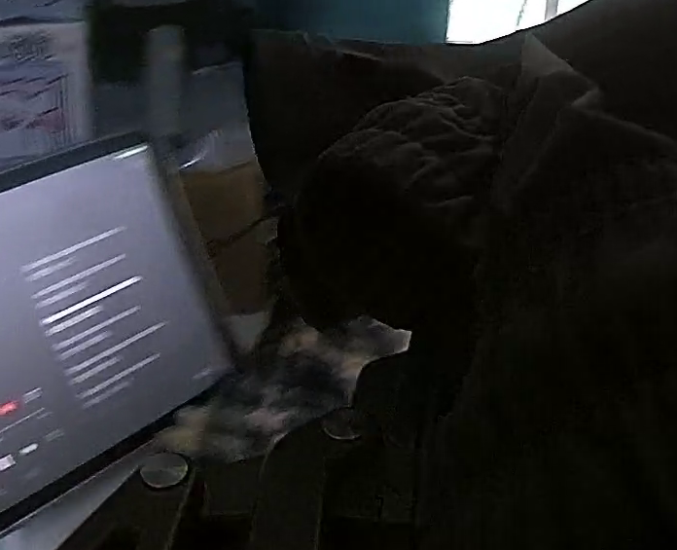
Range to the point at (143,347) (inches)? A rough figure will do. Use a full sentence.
The estimated depth of the point at (143,347) from the camera is 14 in.
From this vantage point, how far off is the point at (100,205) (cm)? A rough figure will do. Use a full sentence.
The point at (100,205) lies at roughly 34 cm from the camera.
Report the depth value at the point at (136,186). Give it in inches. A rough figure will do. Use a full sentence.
The camera sees the point at (136,186) at a depth of 14 in.
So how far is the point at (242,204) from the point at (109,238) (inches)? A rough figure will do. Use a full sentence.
Measured point to point, the point at (242,204) and the point at (109,238) are 4 in apart.
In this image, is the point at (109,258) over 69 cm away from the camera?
No
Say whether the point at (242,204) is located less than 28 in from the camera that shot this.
Yes
